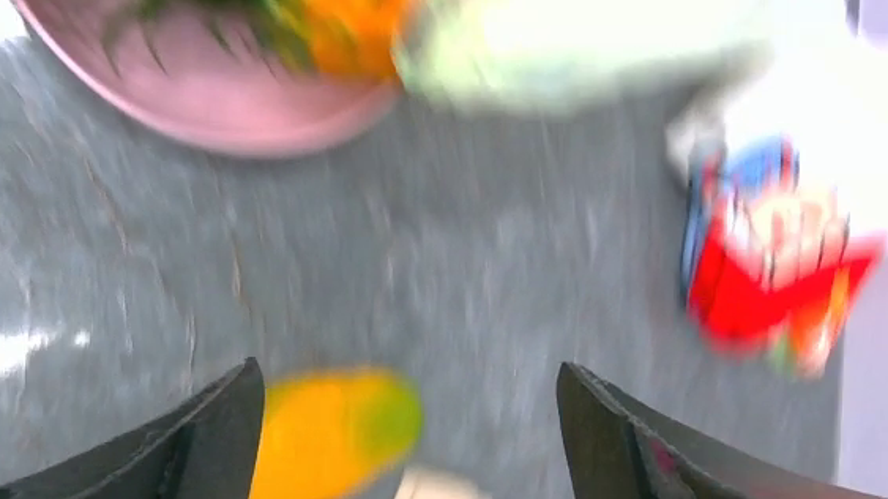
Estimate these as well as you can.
fingers to the mango seen at (330,436) forward along the approach axis:
0.054 m
the mango seen at (330,436) left or right of hand:
Left
